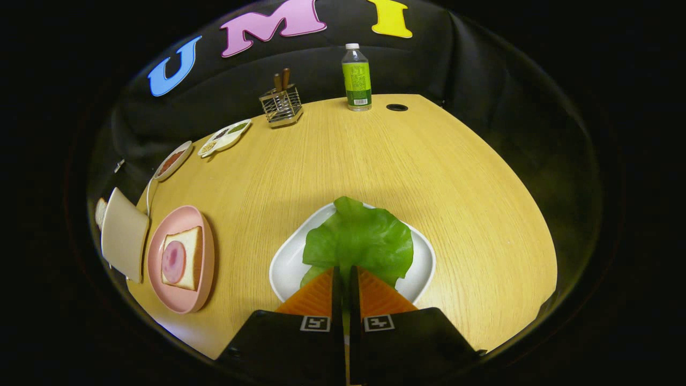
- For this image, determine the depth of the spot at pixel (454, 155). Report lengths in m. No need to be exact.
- approx. 0.24m
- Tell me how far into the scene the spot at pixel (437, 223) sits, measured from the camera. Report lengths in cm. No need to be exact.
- approx. 18cm
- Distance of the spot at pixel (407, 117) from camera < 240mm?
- no
